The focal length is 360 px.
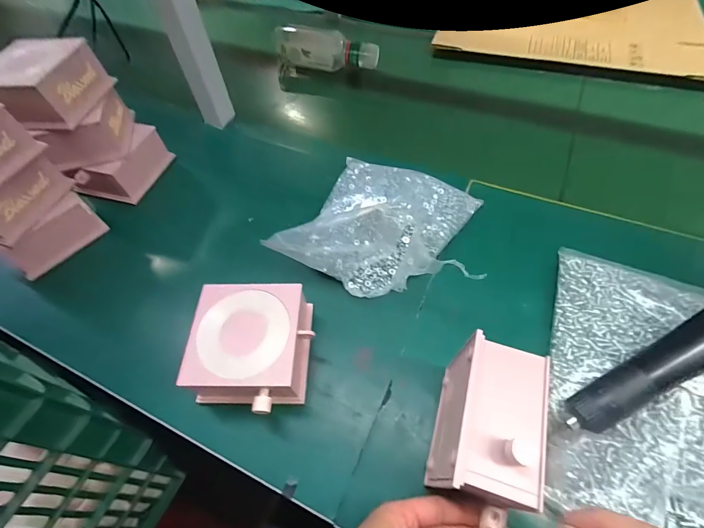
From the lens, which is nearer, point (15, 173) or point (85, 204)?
point (15, 173)

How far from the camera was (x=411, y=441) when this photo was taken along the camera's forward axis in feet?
1.099

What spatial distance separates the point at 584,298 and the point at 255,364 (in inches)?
13.36

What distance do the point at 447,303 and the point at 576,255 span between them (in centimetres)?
15.9

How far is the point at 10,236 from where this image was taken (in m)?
0.411

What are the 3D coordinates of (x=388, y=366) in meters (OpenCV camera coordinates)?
(0.038, 0.107, 0.375)

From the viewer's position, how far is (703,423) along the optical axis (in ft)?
0.988

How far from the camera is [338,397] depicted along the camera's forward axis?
36.1cm

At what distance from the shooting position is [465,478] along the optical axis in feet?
0.751

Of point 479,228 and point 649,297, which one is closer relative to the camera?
point 649,297

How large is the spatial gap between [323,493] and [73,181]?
0.483 meters

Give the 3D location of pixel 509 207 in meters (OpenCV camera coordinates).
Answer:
(0.221, -0.079, 0.503)

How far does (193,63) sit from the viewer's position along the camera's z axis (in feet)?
1.705

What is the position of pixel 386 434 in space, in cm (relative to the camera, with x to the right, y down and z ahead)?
(3.2, 16.2, 34.0)

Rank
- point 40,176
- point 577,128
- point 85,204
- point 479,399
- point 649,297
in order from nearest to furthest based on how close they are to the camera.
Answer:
point 479,399
point 649,297
point 40,176
point 85,204
point 577,128

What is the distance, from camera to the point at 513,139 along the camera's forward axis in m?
0.624

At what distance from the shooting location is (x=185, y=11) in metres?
0.470

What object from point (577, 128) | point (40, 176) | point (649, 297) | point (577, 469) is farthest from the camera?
point (577, 128)

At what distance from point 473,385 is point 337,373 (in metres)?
0.158

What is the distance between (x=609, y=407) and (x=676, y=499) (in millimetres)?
90

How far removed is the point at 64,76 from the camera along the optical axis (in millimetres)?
420

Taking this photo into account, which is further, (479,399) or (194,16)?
(194,16)

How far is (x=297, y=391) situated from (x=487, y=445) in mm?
185
